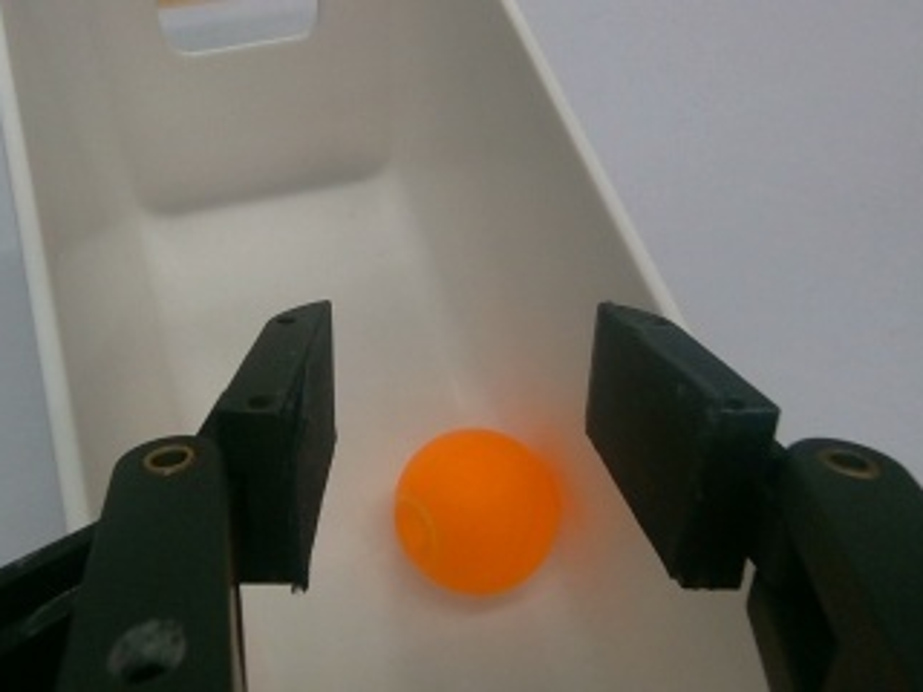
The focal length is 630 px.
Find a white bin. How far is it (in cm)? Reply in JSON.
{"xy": [540, 217], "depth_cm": 13.7}
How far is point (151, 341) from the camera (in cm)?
18.5
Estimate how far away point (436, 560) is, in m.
0.16
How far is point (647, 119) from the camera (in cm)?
25.5
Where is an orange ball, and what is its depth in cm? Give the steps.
Position in the image: (477, 508)
Edge pixels: (401, 473), (553, 549)
Span in the image = sqrt((553 - 401)^2 + (549 - 473)^2) = 170 px
Actual span: about 4.6 cm
Depth = focal length * actual span / span in the image = 630 * 4.6 / 170 = 17.0 cm
